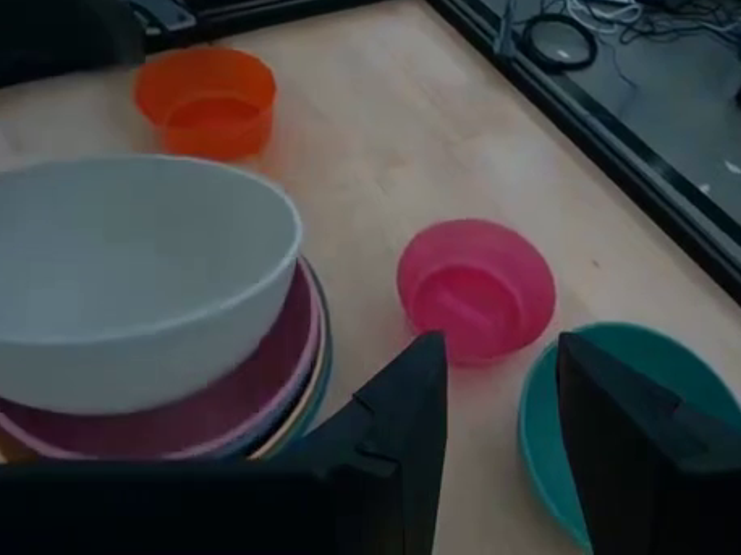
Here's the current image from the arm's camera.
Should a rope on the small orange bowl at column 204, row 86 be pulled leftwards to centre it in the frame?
no
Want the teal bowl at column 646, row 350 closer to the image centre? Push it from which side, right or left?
right
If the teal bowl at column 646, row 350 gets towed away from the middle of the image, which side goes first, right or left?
right
